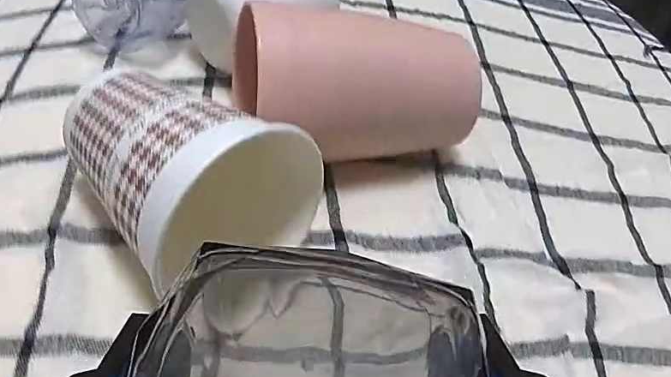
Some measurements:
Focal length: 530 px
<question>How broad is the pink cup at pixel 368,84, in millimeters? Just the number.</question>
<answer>64</answer>
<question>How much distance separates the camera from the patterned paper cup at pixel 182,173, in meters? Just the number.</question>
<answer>0.147</answer>
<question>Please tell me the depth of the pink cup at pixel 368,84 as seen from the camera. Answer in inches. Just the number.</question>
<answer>8.3</answer>
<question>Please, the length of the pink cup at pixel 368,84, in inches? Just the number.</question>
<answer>4.7</answer>
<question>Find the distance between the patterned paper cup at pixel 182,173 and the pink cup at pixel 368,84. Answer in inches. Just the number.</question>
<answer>3.7</answer>
